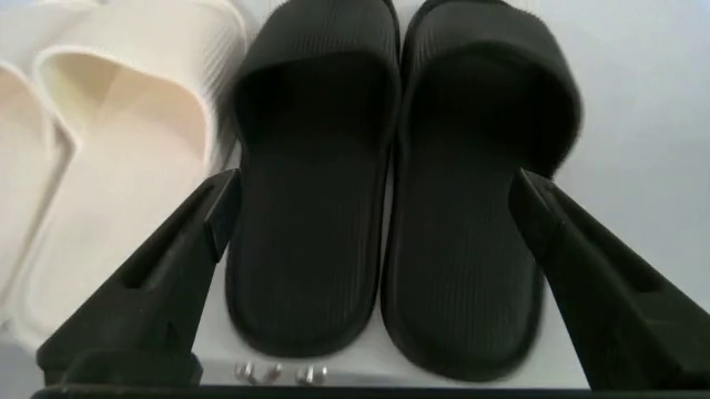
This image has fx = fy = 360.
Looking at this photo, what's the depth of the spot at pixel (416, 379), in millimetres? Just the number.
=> 206
